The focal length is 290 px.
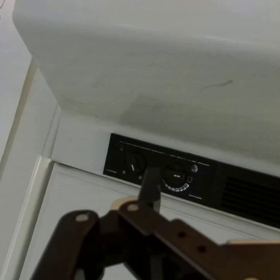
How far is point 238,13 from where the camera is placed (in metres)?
0.165

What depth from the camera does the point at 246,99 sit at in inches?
7.76

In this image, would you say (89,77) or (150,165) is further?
(150,165)

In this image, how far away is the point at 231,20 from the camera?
0.166 metres

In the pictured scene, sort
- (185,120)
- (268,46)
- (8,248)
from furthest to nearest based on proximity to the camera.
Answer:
(8,248)
(185,120)
(268,46)

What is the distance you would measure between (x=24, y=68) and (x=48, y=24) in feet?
0.728

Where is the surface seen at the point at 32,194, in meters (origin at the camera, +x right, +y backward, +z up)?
(-0.138, -0.400, -0.071)

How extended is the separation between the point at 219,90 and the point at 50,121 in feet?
0.879

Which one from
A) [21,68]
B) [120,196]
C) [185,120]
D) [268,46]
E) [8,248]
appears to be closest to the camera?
[268,46]

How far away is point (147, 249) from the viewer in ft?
0.327

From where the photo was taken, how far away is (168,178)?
0.312m

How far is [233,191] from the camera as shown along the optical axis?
0.939ft

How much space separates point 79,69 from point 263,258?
0.222 meters

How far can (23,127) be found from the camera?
0.418 metres

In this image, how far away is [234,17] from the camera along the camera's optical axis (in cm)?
16.6

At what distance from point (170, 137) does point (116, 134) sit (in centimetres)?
6.8

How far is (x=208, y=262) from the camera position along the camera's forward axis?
0.076 metres

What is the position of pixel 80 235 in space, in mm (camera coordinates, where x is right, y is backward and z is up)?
(-20, -100, -32)

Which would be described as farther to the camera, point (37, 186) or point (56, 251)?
point (37, 186)

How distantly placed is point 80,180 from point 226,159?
186 millimetres

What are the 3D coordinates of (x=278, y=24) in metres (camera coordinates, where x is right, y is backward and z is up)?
(0.079, -0.155, 0.067)

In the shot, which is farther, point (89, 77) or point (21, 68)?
point (21, 68)
